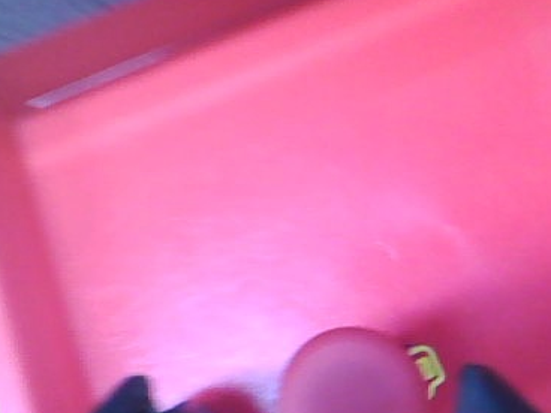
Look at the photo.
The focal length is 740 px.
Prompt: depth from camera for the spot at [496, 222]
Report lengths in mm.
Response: 258 millimetres

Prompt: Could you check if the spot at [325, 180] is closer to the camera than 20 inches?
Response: yes

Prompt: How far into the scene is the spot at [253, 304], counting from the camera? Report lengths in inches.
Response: 10.4 inches

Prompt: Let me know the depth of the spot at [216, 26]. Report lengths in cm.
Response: 27.7 centimetres

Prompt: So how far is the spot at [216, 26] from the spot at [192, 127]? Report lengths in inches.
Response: 1.5 inches

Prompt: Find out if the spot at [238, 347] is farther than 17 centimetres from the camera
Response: yes

